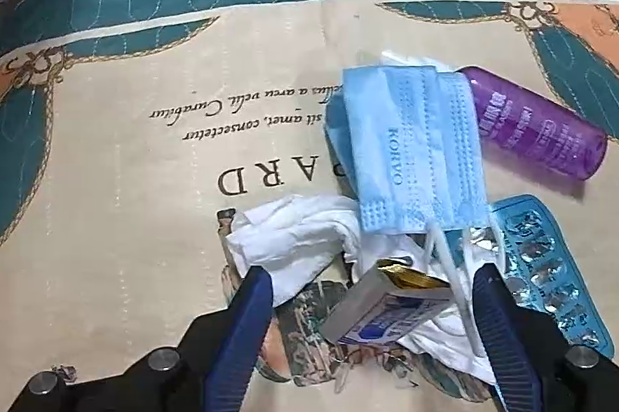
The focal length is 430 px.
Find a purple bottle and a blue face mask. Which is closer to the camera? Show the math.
Purple bottle: at (520, 120), depth ≈ 19.9 cm
Blue face mask: at (407, 142), depth ≈ 17.0 cm
Comparison: 17.0 < 19.9
Closer to the camera: blue face mask
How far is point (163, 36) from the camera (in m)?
0.211
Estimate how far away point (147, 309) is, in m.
0.151
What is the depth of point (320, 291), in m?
0.170
